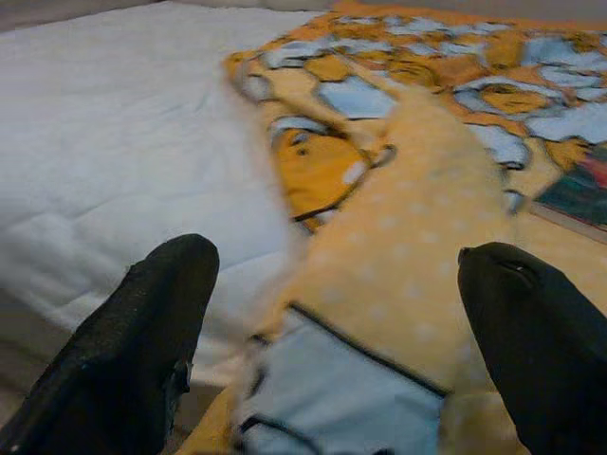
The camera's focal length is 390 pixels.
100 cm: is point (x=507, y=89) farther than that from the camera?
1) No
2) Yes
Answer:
1
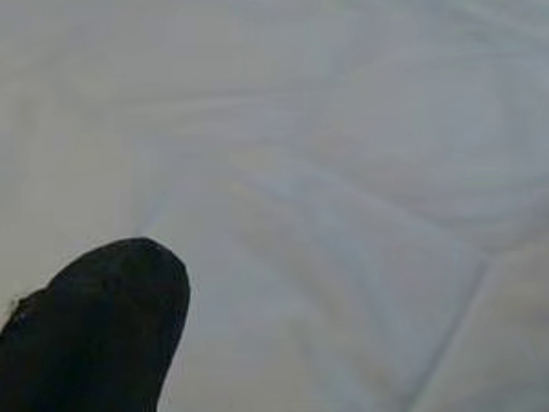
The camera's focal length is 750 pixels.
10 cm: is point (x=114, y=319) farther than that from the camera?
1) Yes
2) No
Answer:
2
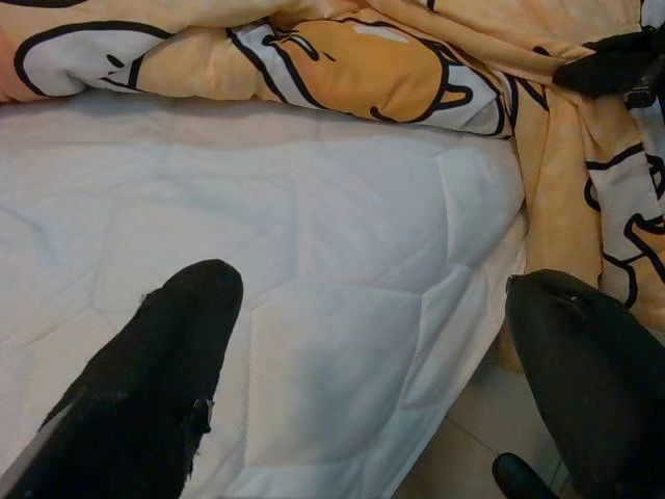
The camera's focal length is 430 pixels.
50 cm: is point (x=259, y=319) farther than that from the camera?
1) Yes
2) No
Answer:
2
